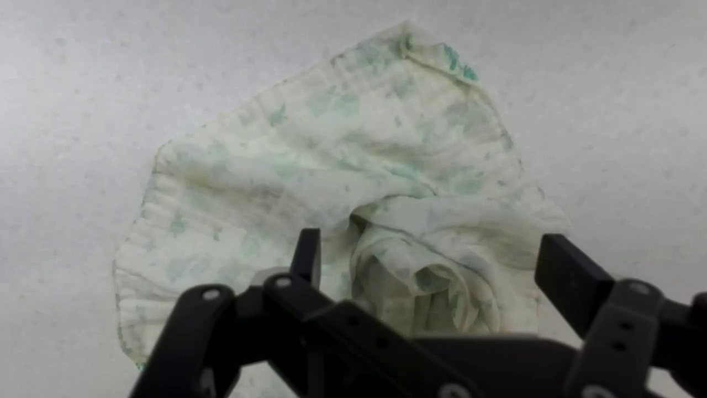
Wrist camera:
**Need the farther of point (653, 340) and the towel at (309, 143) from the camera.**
The towel at (309, 143)

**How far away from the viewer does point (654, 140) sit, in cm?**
Roughly 20.3 centimeters

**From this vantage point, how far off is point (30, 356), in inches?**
Roughly 10.1 inches

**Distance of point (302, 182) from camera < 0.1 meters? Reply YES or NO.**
NO

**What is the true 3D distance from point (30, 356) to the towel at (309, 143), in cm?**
Roughly 22.8 centimeters

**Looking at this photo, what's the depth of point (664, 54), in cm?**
Roughly 19.0 centimeters

